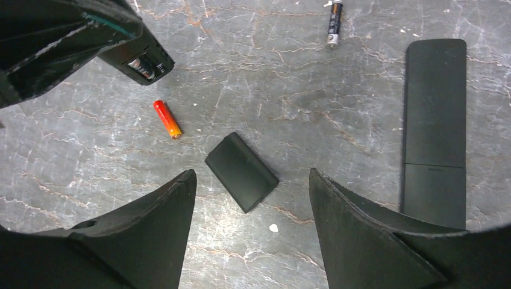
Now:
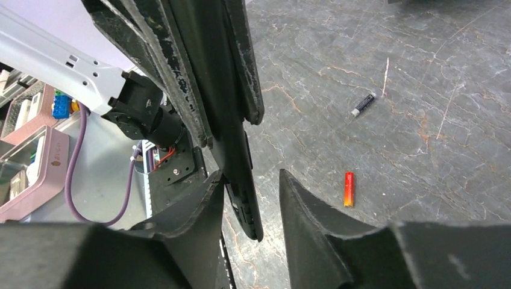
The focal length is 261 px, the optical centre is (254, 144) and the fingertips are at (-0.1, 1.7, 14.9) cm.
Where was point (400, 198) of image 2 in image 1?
[211, 97]
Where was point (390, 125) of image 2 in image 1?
[161, 33]
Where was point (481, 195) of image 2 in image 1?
[269, 42]
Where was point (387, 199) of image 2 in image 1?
[201, 107]
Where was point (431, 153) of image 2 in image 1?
[210, 34]
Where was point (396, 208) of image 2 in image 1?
[212, 108]
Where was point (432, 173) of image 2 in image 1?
[222, 52]
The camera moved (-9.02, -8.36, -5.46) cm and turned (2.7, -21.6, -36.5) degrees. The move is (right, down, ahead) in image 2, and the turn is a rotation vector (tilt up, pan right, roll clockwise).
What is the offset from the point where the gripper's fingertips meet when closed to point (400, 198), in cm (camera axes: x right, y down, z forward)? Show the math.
Match in image 1: (211, 97)
Lens distortion: small
Without the rotation = (211, 97) rotated by (-2.7, 21.6, 36.5) degrees = (338, 122)
Parallax in y = 122 - 198 = -76 px
Pixels from centre = 122 - 144 = -22 px
Depth = (focal length * move down - pixels from centre * move ahead) / parallax = (261 * (-8.36) - (-22) * (-5.46)) / (-76) = (-2181.96 - 120.12) / (-76) = -2302.08 / (-76) = 30.3 cm
Right of the camera: about 17.1 cm
Down from the camera: about 6.3 cm
From the fingertips = (right, down, depth) - fingertips = (17.1, 6.3, 30.3) - (-0.1, 1.7, 14.9) = (17.2, 4.6, 15.4) cm
Between the fingers? no
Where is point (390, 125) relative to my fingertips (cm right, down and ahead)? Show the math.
Match in image 1: (161, 33)
Lens distortion: small
Without the rotation = (161, 33) rotated by (-2.7, 21.6, 36.5) degrees = (334, 45)
Parallax in y = 45 - 125 = -80 px
Pixels from centre = 45 - 144 = -99 px
Depth = (focal length * move down - pixels from centre * move ahead) / parallax = (261 * (-8.36) - (-99) * (-5.46)) / (-80) = (-2181.96 - 540.54) / (-80) = -2722.5 / (-80) = 34.0 cm
Right of the camera = (x - centre x) * depth / focal length = (390 - 254) * 34.0 / 261 = 17.7 cm
Down from the camera = (y - centre y) * depth / focal length = (125 - 144) * 34.0 / 261 = -2.5 cm
From the fingertips = (right, down, depth) - fingertips = (17.7, -2.5, 34.0) - (-0.1, 1.7, 14.9) = (17.8, -4.2, 19.1) cm
Between the fingers? no
